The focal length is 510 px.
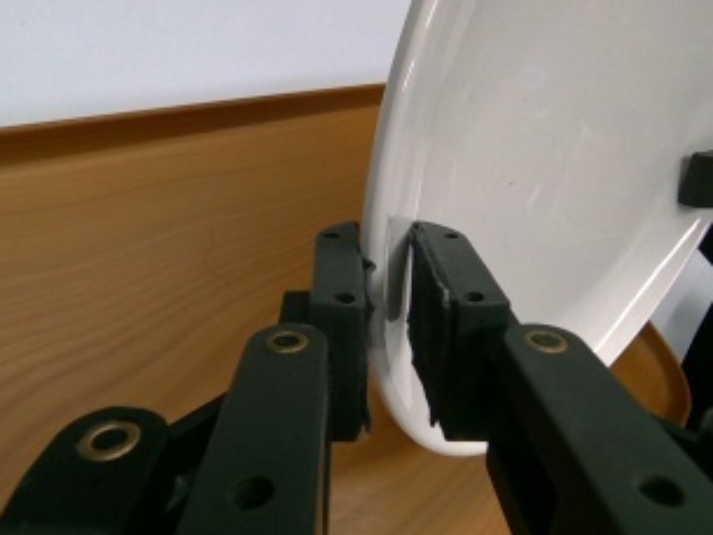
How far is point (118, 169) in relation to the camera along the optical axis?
0.191 metres

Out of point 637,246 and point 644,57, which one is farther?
point 637,246

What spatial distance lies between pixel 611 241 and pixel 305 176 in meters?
0.136

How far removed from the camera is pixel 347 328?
0.082m

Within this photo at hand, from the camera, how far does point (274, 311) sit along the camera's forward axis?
0.197 meters

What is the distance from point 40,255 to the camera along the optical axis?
0.161 m

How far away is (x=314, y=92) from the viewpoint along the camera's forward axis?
265 millimetres

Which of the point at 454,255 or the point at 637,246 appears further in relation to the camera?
the point at 637,246

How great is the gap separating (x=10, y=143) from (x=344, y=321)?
151 mm

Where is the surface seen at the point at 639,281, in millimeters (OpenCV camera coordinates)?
(116, 6, 209)

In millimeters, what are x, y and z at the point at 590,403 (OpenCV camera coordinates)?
(28, 16, 61)

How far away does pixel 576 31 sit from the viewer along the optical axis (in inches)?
5.35

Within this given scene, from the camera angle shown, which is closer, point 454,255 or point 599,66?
point 454,255

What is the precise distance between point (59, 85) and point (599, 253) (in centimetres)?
22.3

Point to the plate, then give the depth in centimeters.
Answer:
(583, 139), 16.6 centimeters

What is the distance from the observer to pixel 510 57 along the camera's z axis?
0.123 metres

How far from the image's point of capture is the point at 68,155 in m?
0.183

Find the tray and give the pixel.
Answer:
(92, 244)

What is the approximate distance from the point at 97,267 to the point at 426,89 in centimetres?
12.9
